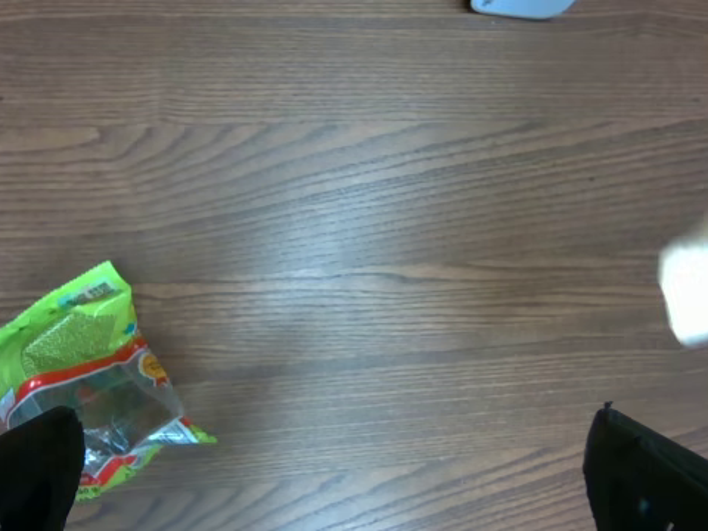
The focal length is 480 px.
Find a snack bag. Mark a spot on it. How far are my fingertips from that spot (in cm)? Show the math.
Where the fingertips would meet: pixel (323, 436), depth: about 9.5 cm
Snack bag: pixel (68, 359), depth: about 30.8 cm
Forward = object depth - fingertip depth = 30.8 - 9.5 = 21.3 cm
Right of the fingertips: about -16.7 cm
Down from the fingertips: about 2.6 cm
Total distance = sqrt(forward^2 + right^2 + down^2) = sqrt(21.3^2 + (-16.7)^2 + 2.6^2) = 27.2 cm
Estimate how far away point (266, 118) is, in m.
0.386
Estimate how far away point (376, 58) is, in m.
0.402
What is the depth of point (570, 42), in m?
0.430
